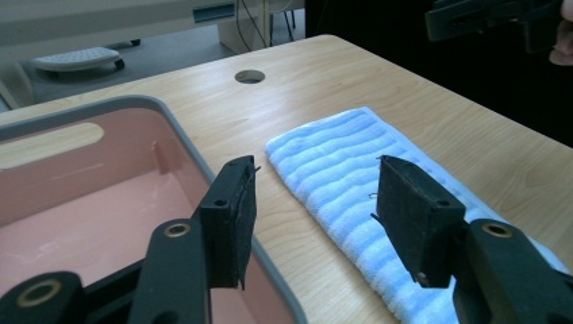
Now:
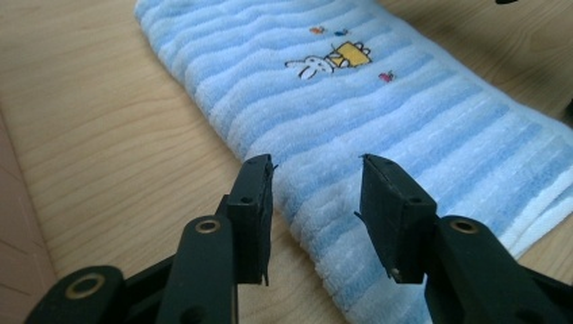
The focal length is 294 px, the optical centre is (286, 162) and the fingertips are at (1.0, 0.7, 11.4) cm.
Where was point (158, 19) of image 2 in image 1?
[284, 158]
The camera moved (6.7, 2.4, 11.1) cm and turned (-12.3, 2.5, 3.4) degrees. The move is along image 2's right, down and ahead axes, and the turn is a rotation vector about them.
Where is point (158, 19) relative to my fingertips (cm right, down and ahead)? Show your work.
Match in image 1: (284, 158)
Lens distortion: small
Corrected for the turn = (284, 158) rotated by (12.3, -2.5, -3.4) degrees = (269, 94)
Shift in x = 269 - 158 = 111 px
Pixels from centre = 269 - 286 = -17 px
Depth = (focal length * move right - pixels from centre * move ahead) / shift = (294 * 6.7 - (-17) * 11.1) / 111 = (1969.8 - (-188.7)) / 111 = 2158.5 / 111 = 19.4 cm
Right of the camera ~ -8.6 cm
Down from the camera ~ -9.6 cm
From the fingertips = (right, down, depth) - fingertips = (-8.6, -9.6, 19.4) - (1.0, 0.7, 11.4) = (-9.6, -10.3, 8.0) cm
Would the fingertips close on that exact spot? no
